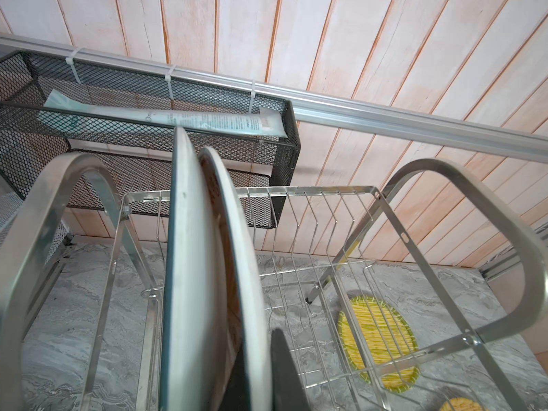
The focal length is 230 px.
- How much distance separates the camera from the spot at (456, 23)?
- ~31.6 centimetres
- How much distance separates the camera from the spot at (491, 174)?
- ~49.6 centimetres
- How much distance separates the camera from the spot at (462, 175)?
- ~21.5 centimetres
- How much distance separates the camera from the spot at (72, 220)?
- ~49.2 centimetres
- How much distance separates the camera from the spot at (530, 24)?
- ~32.2 centimetres
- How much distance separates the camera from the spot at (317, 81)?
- ~35.2 centimetres
